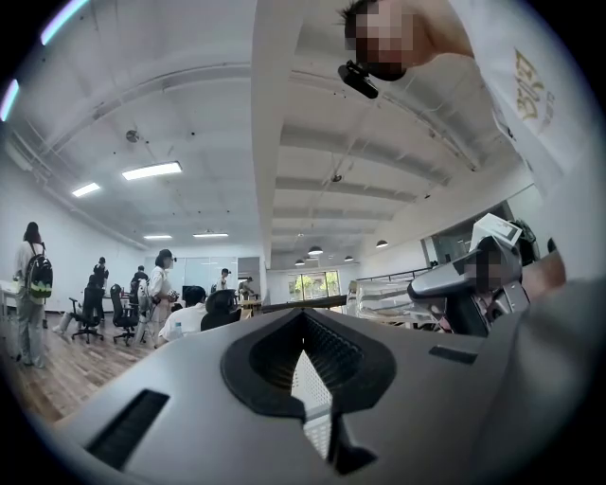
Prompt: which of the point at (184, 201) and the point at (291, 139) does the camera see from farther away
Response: point at (184, 201)

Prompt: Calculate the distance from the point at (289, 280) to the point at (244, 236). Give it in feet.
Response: 9

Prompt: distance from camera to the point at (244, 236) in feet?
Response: 19

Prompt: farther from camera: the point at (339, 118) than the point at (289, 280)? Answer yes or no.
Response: no

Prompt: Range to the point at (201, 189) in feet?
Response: 11

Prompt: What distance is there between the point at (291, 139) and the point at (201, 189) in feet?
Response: 9

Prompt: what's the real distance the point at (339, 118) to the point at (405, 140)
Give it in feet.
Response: 5

